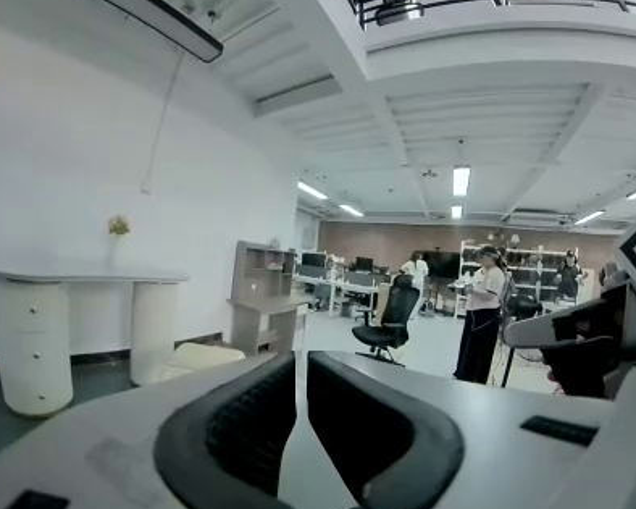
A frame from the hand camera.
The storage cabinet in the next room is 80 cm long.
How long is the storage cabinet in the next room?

80 cm

What is the depth value of the point seen at (197, 356)?

1.08 meters

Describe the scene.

This is a large indoor workspace with white walls and a white beamed ceiling, seen past a dark gripper in the foreground. Desks, an office chair and shelves fill the room, and a few people are standing farther back. On the left, a pale table with rounded drawers stands by the wall.

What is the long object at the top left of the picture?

It is a long, dark-edged light fixture hanging from the ceiling.

How far is the spot at (217, 144) away from the point seen at (197, 356)?

1.79 meters

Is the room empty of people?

No, there are people standing in the room.

